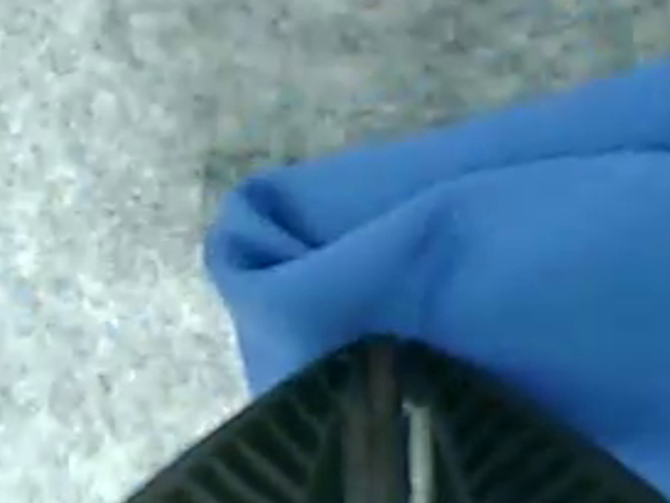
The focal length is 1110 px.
<question>What depth does the camera see the spot at (636, 383) at? I need it in mm. Roughly is fine. Spell it out.</question>
<answer>one hundred fifteen millimetres</answer>
<question>Work out how far the spot at (69, 298) is from the camera's viewpoint. I need it in mm. Roughly is fine. Spell it out.</question>
<answer>one hundred twenty-seven millimetres</answer>
<question>Hey, which is nearer the camera, the spot at (300, 40) or the spot at (38, 442)?</question>
<answer>the spot at (300, 40)</answer>
